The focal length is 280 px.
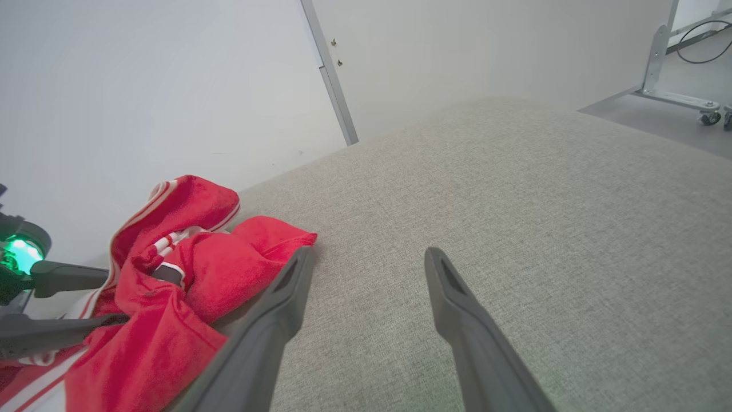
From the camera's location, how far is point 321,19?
0.525m

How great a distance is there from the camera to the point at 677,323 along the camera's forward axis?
5.05 inches

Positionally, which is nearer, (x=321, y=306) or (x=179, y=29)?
(x=321, y=306)

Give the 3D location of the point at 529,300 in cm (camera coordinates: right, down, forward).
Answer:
(9.4, 5.4, 15.8)

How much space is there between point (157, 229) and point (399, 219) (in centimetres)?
19.6

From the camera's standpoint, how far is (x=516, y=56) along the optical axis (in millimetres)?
675

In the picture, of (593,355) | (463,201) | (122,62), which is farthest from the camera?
(122,62)

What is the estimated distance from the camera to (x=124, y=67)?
0.438m

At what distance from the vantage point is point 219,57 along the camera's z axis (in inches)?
18.70

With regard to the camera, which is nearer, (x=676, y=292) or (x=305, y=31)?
(x=676, y=292)

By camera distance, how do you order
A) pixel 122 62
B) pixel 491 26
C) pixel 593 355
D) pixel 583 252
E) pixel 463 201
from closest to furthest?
1. pixel 593 355
2. pixel 583 252
3. pixel 463 201
4. pixel 122 62
5. pixel 491 26

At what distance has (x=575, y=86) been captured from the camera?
0.774m

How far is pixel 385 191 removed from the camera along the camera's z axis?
275mm

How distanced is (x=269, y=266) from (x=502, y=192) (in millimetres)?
189

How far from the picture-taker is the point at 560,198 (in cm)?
21.1

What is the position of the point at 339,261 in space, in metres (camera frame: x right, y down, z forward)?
(-0.019, 0.043, 0.217)

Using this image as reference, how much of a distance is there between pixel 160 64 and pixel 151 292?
17.79 inches

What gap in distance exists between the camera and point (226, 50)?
474mm

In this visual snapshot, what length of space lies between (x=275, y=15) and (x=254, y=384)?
566mm

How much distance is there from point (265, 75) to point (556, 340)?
0.550m

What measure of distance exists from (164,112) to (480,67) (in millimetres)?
666

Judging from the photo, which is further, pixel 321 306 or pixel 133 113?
pixel 133 113

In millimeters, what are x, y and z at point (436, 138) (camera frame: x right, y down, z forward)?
(87, -81, 345)
